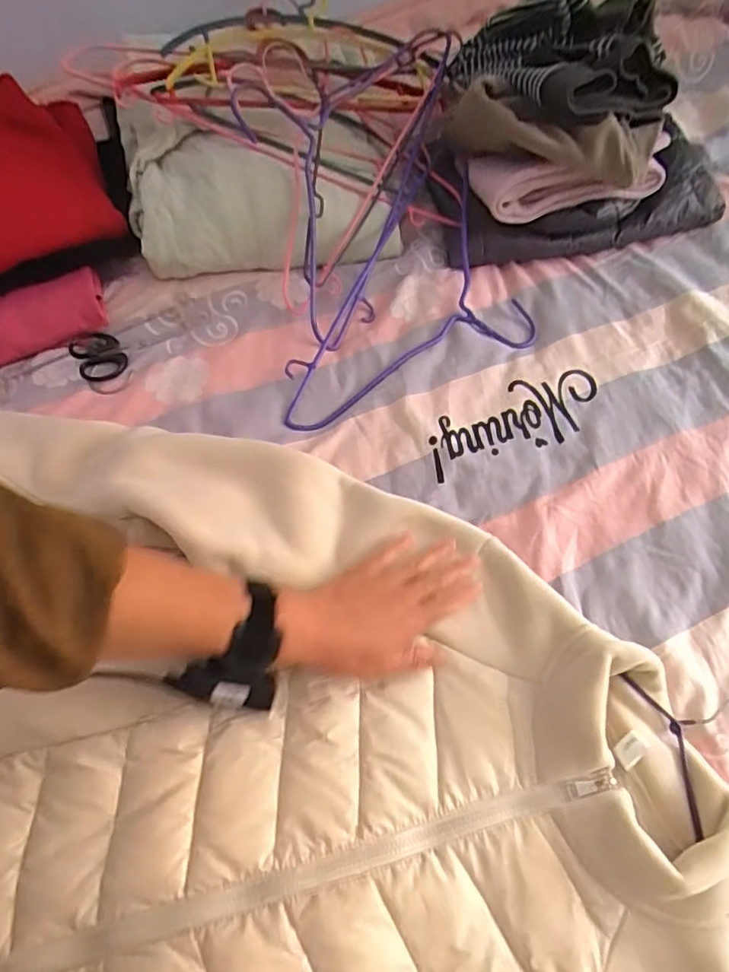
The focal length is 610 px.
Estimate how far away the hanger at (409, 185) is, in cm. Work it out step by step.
Endpoints: (283, 421), (533, 320)
Actual size: about 31.5 cm
Size in pixels = sqrt((533 - 283)^2 + (421 - 320)^2) = 270 px
Depth = focal length * actual size / size in pixels = 610 * 31.5 / 270 = 71.2 cm
